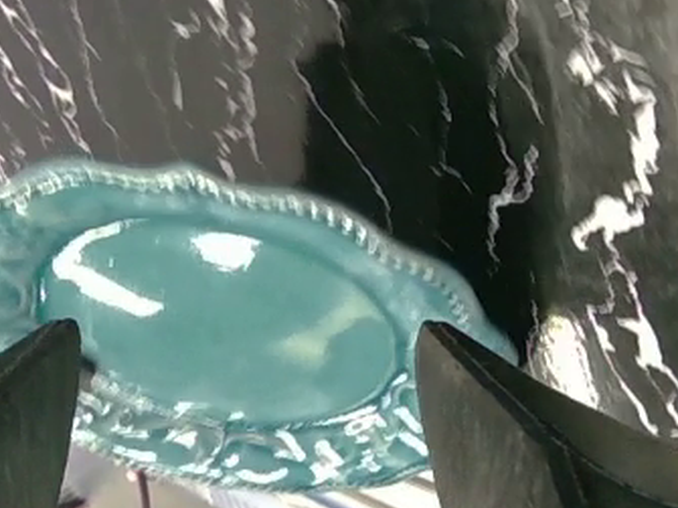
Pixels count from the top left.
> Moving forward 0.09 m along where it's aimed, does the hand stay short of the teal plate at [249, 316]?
No
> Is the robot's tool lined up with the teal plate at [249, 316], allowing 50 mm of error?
No
